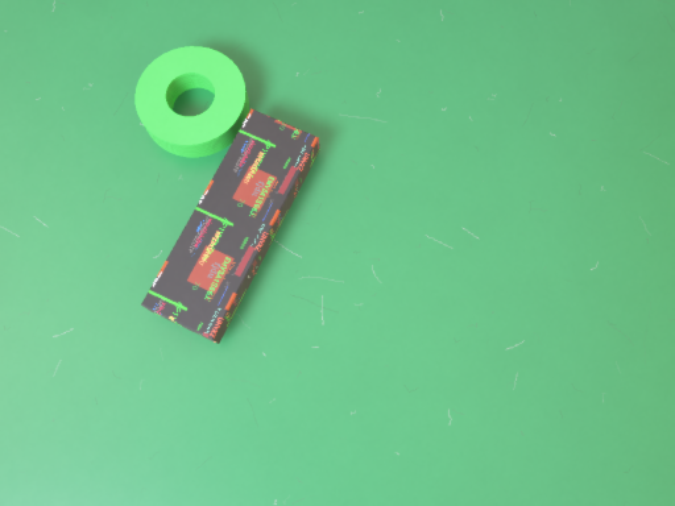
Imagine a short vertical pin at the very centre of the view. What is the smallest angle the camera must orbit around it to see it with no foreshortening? 74 degrees
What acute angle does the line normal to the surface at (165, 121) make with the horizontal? 90 degrees
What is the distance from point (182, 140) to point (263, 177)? 6 centimeters
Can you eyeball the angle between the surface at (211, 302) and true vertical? 90 degrees
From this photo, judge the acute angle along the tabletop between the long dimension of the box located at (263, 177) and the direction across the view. 65 degrees
